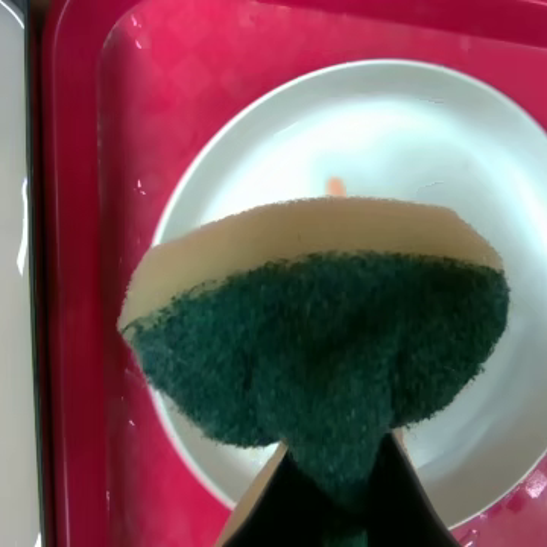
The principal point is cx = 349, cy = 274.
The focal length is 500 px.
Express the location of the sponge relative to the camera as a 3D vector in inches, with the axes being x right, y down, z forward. [-0.2, 0.2, 2.7]
